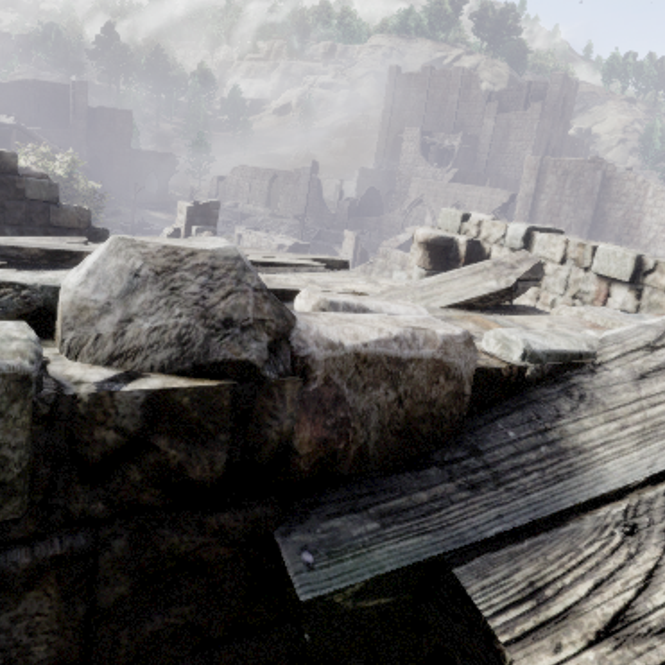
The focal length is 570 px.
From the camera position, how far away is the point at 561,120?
69608 millimetres

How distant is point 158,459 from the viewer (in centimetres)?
131

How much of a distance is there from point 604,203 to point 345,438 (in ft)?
138

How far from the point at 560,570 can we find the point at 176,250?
1.23m

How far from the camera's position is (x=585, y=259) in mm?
7647

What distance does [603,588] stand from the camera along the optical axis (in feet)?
4.74

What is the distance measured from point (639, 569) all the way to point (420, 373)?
2.27 ft

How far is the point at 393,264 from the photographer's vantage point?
2544 cm

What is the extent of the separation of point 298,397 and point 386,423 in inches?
11.7

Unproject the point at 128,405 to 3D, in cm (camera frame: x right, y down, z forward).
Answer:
(-44, 16, 123)

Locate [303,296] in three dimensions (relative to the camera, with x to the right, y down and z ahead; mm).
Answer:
(-113, -141, 2130)

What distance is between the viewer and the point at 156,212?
64.3 m

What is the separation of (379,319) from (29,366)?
0.95 m

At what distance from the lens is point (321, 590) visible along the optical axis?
4.46ft

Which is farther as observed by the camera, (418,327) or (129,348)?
(418,327)

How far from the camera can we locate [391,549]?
1.46m

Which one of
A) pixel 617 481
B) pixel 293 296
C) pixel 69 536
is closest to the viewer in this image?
pixel 69 536

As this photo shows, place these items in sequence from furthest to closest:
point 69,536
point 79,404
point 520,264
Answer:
point 520,264 → point 69,536 → point 79,404

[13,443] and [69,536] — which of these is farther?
[69,536]

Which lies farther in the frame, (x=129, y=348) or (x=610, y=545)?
(x=610, y=545)

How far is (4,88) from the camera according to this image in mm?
56881

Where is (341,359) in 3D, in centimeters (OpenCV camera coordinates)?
(2, 6, 149)

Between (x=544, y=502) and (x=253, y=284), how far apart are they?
0.97 meters
